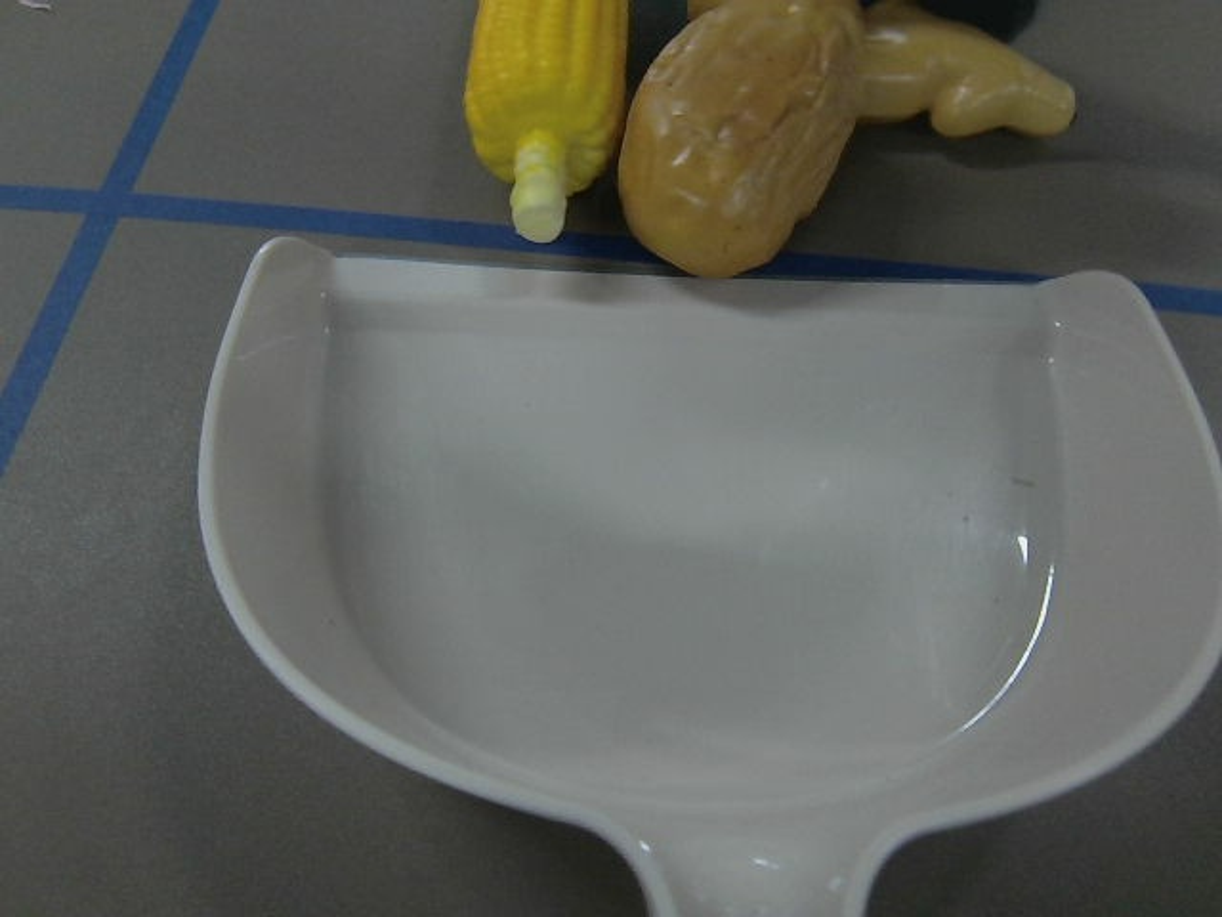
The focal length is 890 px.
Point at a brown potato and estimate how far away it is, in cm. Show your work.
Position in the image: (745, 106)
Edge pixels: (626, 130), (844, 141)
Size in pixels = √((844 - 626)² + (141 - 130)²) = 218 px
Real size ≈ 6.3 cm
Depth = focal length × real size / size in pixels = 890 × 6.3 / 218 = 25.7 cm
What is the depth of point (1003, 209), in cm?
29.2
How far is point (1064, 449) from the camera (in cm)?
24.4
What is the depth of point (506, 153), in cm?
25.7
